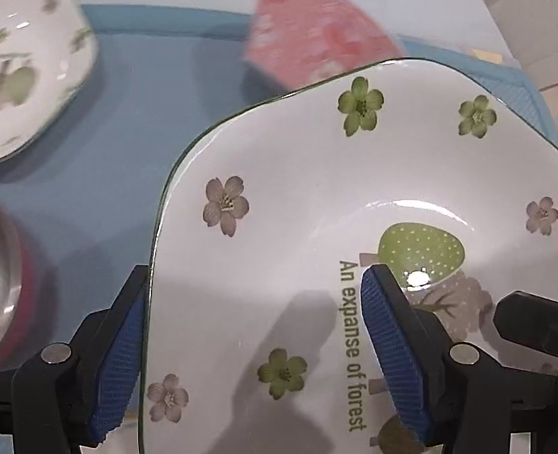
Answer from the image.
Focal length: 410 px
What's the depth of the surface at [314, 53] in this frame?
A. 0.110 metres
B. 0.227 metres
B
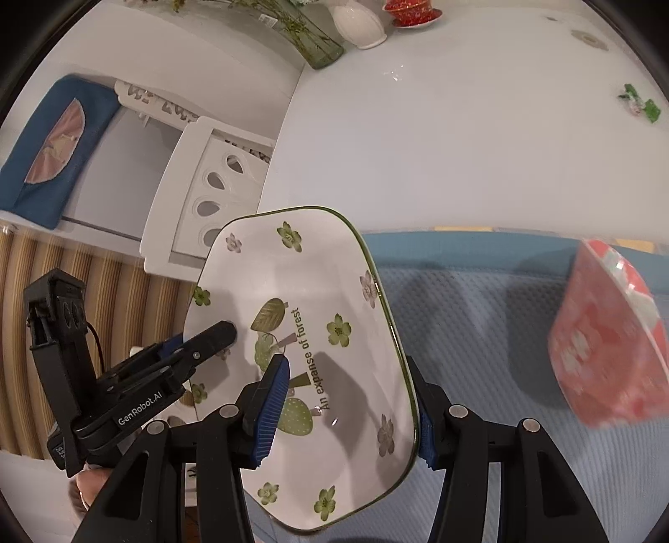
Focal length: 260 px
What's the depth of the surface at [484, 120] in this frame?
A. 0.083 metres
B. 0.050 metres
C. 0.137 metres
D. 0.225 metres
D
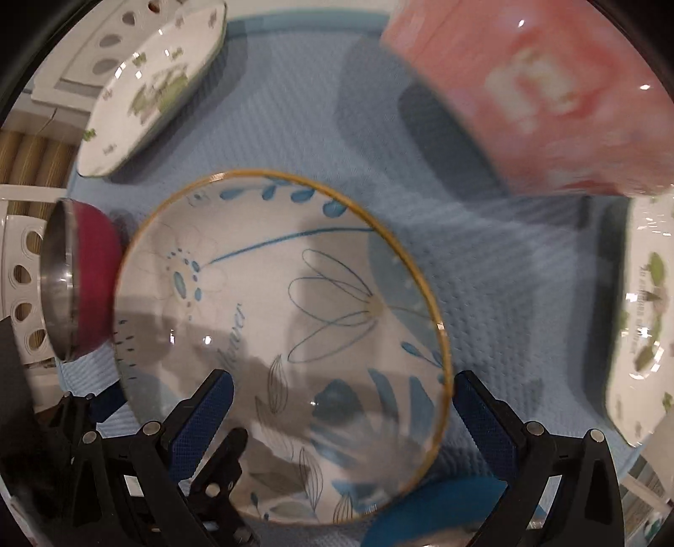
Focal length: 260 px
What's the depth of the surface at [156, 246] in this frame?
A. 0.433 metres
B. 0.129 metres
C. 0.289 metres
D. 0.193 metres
B
